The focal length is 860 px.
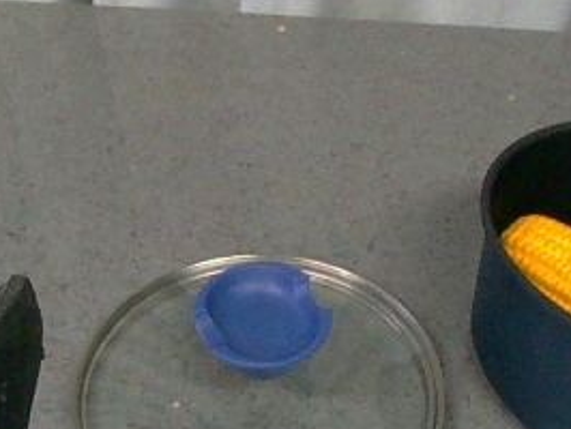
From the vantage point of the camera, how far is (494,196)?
1.322ft

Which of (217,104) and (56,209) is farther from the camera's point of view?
(217,104)

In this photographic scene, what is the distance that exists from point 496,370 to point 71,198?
27.1cm

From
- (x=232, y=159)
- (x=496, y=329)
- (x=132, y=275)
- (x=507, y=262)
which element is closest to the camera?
(x=507, y=262)

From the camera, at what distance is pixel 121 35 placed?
0.705m

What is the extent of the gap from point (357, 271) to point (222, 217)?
89 millimetres

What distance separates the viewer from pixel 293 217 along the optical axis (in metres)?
0.509

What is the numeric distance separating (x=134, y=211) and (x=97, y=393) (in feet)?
0.462

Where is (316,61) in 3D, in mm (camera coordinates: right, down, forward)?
(25, -121, 668)

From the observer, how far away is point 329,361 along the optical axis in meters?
0.418

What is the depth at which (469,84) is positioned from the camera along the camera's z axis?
0.639 meters

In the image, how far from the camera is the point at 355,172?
1.789 feet

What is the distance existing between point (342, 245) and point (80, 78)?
27.3cm

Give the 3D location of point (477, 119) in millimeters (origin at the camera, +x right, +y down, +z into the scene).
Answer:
(135, -68, 599)

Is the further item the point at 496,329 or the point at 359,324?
the point at 359,324

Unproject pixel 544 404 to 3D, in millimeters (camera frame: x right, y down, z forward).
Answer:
(110, 80, 371)

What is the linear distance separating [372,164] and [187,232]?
0.437ft

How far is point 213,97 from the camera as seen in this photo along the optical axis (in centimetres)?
62.3

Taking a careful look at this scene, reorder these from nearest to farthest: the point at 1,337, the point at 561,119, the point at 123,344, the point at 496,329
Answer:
the point at 1,337 → the point at 496,329 → the point at 123,344 → the point at 561,119

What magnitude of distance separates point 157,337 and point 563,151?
0.225 m

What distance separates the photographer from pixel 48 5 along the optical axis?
0.750m

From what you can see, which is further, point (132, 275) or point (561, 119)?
point (561, 119)

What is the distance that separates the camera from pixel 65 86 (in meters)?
0.634
